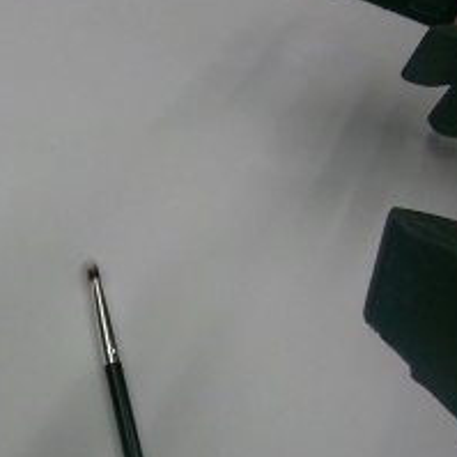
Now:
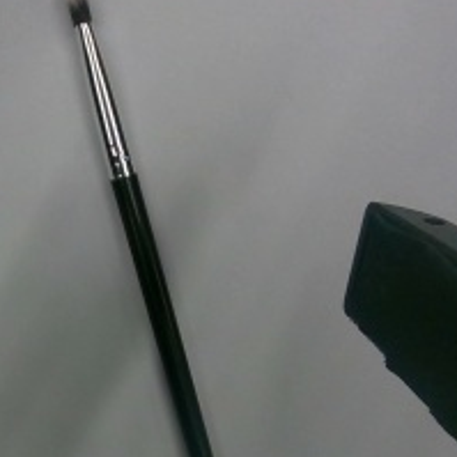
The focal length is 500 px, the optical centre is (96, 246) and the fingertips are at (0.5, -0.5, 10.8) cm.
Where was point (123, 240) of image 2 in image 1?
[109, 404]
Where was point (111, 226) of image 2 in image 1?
[102, 395]
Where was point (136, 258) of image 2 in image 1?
[118, 417]
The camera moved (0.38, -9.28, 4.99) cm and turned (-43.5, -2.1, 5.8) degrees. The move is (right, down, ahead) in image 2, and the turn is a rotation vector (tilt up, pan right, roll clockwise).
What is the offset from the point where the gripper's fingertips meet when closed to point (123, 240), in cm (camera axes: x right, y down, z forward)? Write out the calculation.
Same point in image 1: (109, 404)
Lens distortion: small
With the camera's turn undone = (109, 404) rotated by (43.5, 2.1, -5.8) degrees = (126, 0)
Shift in y = 0 − 240 = -240 px
Pixels from centre = 0 − 246 = -246 px
Depth = (focal length × move down − pixels from centre × move ahead) ÷ shift = (500 × (-9.28) − (-246) × 4.99) ÷ (-240) = (-4640 − (-1227.54)) ÷ (-240) = -3412.46 ÷ (-240) = 14.2 cm
Right of the camera = (x − centre x) × depth ÷ focal length = (123 − 96) × 14.2 ÷ 500 = 0.8 cm
Down from the camera = (y − centre y) × depth ÷ focal length = (240 − 246) × 14.2 ÷ 500 = -0.2 cm
From the fingertips = (right, down, depth) − fingertips = (0.8, -0.2, 14.2) − (0.5, -0.5, 10.8) = (0.3, 0.3, 3.4) cm
If I closed now, would that point be between the fingertips? no
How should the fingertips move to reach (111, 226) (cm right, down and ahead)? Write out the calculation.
Same point in image 1: (102, 395)
Lens distortion: small
With the camera's turn undone = (102, 395) rotated by (43.5, 2.1, -5.8) degrees = (117, -10)
Shift in y = -10 − 226 = -236 px
Pixels from centre = -10 − 246 = -256 px
Depth = (focal length × move down − pixels from centre × move ahead) ÷ shift = (500 × (-9.28) − (-256) × 4.99) ÷ (-236) = (-4640 − (-1277.44)) ÷ (-236) = -3362.56 ÷ (-236) = 14.2 cm
Right of the camera = (x − centre x) × depth ÷ focal length = (111 − 96) × 14.2 ÷ 500 = 0.4 cm
Down from the camera = (y − centre y) × depth ÷ focal length = (226 − 246) × 14.2 ÷ 500 = -0.6 cm
From the fingertips = (right, down, depth) − fingertips = (0.4, -0.6, 14.2) − (0.5, -0.5, 10.8) = (-0.1, -0.1, 3.4) cm
If I closed now, would that point be between the fingertips? no
